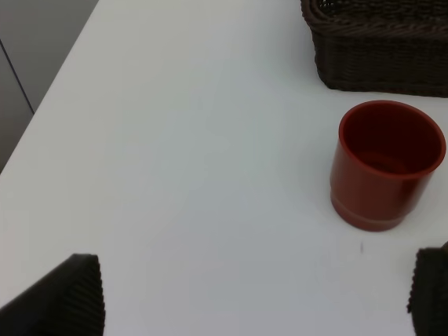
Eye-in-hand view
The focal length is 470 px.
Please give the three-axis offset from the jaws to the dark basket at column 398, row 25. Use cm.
Roughly 13.9 cm right, 1.0 cm up and 34.1 cm forward.
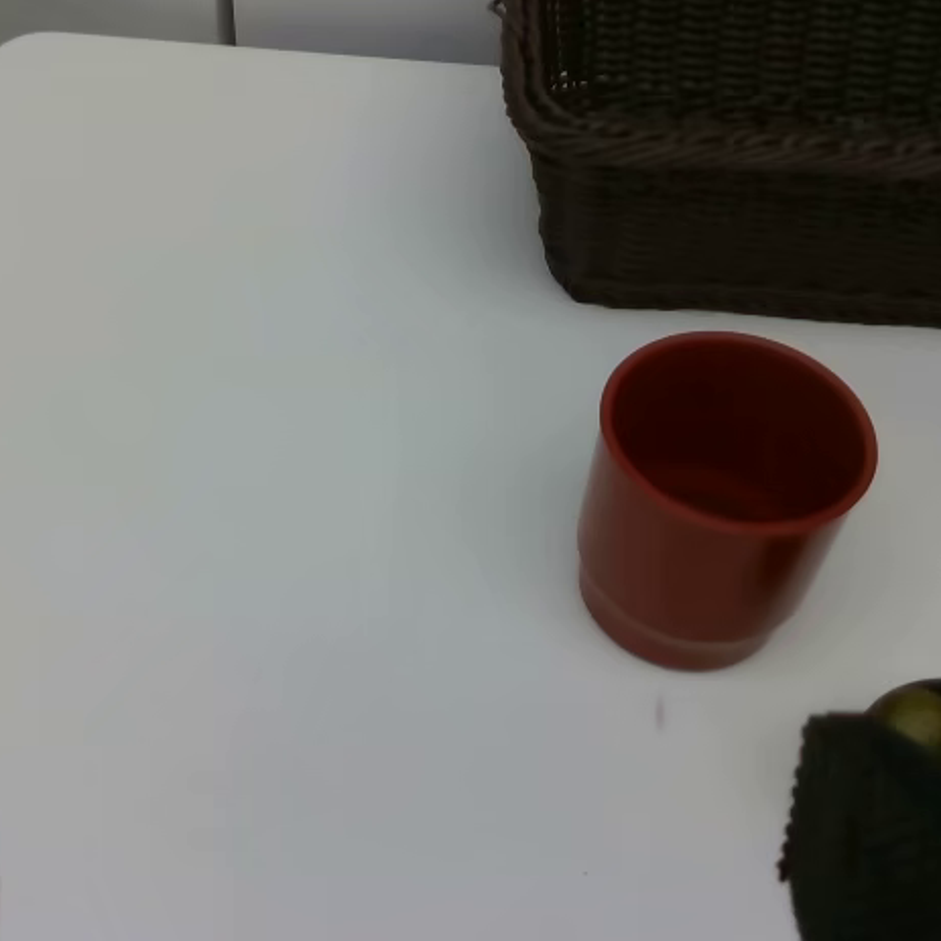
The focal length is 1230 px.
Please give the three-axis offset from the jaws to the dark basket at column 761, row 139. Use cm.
Roughly 14.1 cm right, 0.9 cm up and 34.1 cm forward.
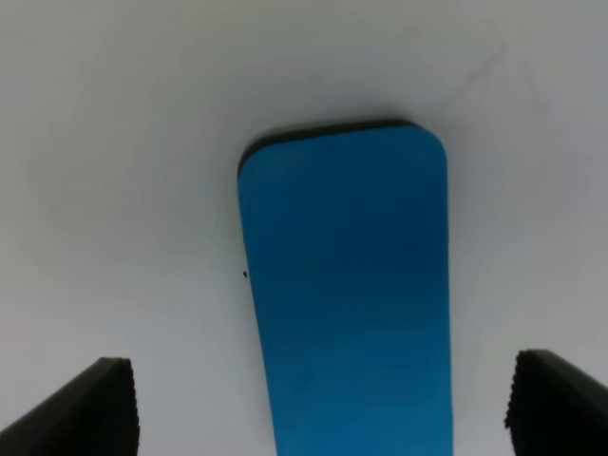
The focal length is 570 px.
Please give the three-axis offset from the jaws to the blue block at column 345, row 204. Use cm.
Roughly 0.6 cm right, 2.7 cm up and 3.1 cm forward.
